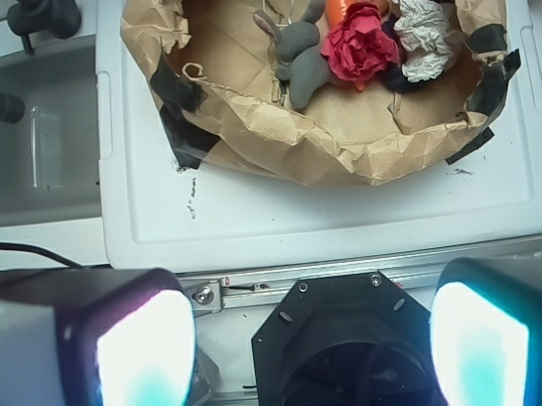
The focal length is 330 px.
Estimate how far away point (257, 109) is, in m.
0.192
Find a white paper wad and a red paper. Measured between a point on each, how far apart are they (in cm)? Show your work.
White paper wad: at (424, 29), depth ≈ 25.5 cm
Red paper: at (359, 45), depth ≈ 24.1 cm
Gap across the image ≈ 5.8 cm
Depth gap = 25.5 − 24.1 = 1.4 cm
Distance = √(gap across the image² + depth gap²) = √(5.8² + 1.4²) = 6.0 cm
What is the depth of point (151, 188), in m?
0.292
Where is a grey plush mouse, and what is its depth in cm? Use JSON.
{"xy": [303, 54], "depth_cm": 26.8}
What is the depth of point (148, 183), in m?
0.293
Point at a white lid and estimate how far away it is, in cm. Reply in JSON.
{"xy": [297, 216], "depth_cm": 28.6}
